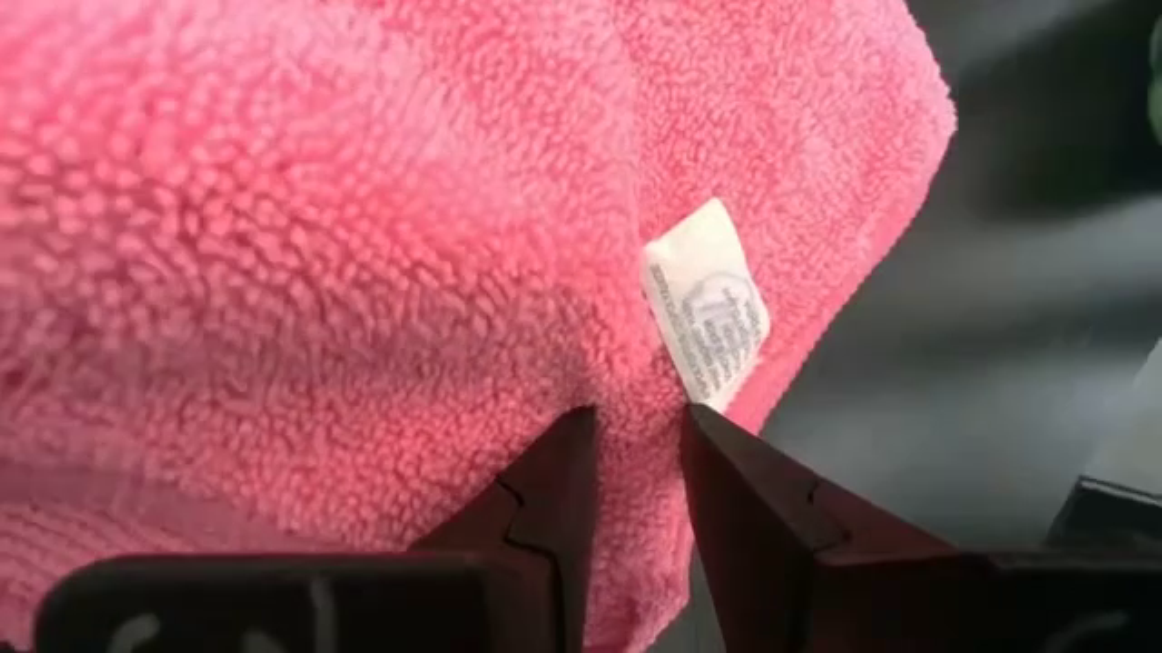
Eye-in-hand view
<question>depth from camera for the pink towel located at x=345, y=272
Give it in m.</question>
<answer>0.08 m</answer>
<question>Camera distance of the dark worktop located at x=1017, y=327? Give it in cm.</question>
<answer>20 cm</answer>
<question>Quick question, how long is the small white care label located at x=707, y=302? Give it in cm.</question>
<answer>4 cm</answer>
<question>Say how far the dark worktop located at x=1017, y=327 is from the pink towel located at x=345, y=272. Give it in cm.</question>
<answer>21 cm</answer>
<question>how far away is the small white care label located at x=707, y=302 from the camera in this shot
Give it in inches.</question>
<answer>4 in</answer>
